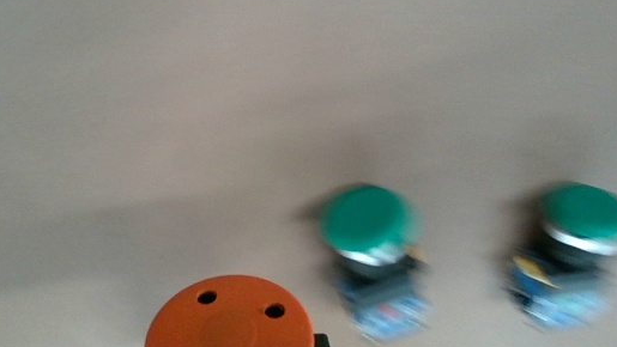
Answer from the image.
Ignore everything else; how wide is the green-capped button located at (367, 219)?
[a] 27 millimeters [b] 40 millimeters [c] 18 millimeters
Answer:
b
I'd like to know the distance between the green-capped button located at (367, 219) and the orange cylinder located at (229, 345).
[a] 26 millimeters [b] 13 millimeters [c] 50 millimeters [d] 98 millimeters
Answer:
d
